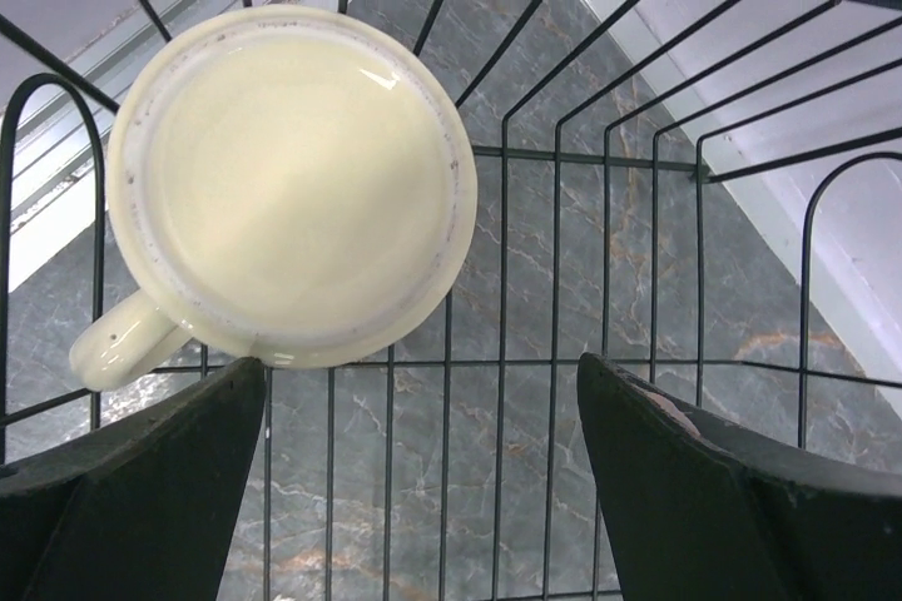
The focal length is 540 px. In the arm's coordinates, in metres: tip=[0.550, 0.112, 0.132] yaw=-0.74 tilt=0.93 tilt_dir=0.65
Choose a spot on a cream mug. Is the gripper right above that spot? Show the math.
Cream mug: pixel (293, 165)
Where the gripper would land: (366, 346)
Gap right in the image ≈ -0.034 m
Gap up in the image ≈ 0.055 m
Image right, in the arm's axes = (cos(yaw), sin(yaw)) = (cos(-0.74), sin(-0.74)) = (0.738, -0.674)
Image up, in the arm's axes = (-sin(yaw), cos(yaw)) = (0.674, 0.738)
Move = gap right × image right + gap up × image up = -0.034 × (0.738, -0.674) + 0.055 × (0.674, 0.738) = (0.012, 0.064) m
Target = tip + move = (0.550, 0.112) + (0.012, 0.064) = (0.562, 0.176) m
Distance to move = √(0.012² + 0.064²) = 0.065 m
Lined up (within 0.02 m)? 0.065 ≥ 0.02, so no
